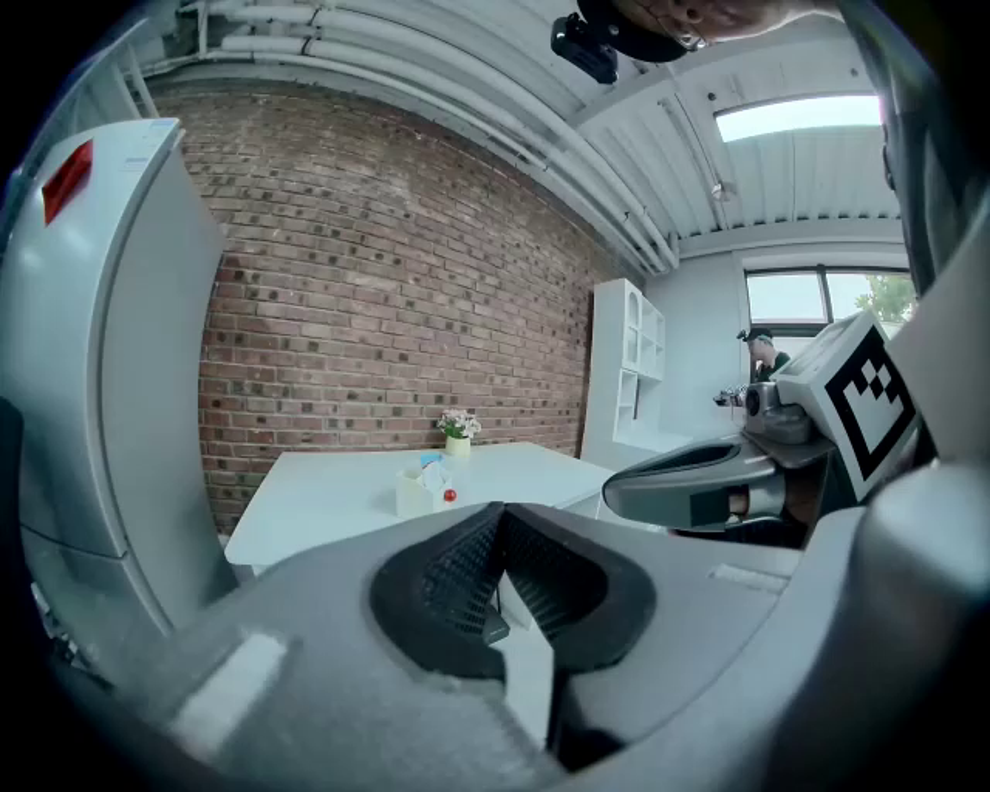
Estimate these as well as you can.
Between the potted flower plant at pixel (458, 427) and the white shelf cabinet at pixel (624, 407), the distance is 47.2 in.
